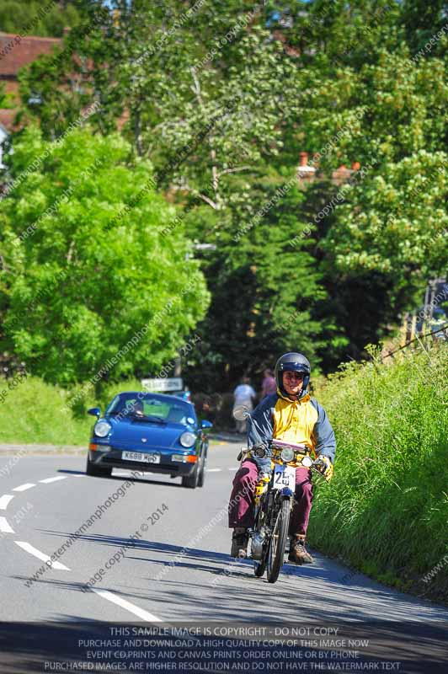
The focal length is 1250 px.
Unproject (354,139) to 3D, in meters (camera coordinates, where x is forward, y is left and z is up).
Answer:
(37.28, -3.89, 5.91)

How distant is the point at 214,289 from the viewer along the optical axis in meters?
48.2

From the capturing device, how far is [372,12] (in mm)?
51094

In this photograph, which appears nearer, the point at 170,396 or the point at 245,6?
the point at 170,396

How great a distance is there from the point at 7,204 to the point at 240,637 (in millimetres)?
34370

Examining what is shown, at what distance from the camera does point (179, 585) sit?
31.3ft

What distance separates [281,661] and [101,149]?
33824mm

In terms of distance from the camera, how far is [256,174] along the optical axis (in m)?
51.0

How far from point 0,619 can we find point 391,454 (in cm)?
618

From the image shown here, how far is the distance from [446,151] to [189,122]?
13128 millimetres

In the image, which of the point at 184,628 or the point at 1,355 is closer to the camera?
the point at 184,628

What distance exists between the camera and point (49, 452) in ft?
97.6

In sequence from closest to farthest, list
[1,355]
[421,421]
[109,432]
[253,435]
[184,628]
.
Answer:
[184,628], [253,435], [421,421], [109,432], [1,355]

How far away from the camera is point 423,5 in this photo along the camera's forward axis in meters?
37.4

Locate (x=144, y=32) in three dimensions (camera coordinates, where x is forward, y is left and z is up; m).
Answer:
(48.75, 3.12, 11.92)

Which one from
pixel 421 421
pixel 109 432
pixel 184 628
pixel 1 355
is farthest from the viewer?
pixel 1 355

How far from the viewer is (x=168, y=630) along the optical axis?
7.37m

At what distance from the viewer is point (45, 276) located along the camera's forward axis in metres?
38.3

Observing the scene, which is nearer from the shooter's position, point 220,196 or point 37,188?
point 37,188

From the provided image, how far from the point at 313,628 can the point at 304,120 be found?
41631 mm

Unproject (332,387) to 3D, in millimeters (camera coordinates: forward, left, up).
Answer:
(18062, -1569, -727)

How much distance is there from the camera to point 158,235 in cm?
3981

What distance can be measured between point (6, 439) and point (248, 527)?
20.9 m
